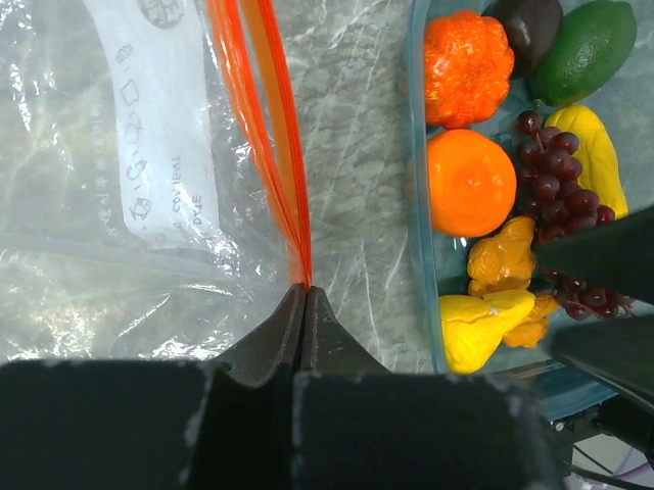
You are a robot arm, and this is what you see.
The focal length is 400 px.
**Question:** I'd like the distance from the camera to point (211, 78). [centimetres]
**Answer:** Roughly 28.3 centimetres.

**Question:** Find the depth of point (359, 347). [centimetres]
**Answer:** Roughly 8.9 centimetres.

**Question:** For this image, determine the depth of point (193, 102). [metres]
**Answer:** Roughly 0.282 metres.

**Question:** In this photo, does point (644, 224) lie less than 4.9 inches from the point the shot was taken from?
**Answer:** No.

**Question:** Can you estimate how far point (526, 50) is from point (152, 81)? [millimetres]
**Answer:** Roughly 272 millimetres.

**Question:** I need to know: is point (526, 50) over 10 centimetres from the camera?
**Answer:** Yes.

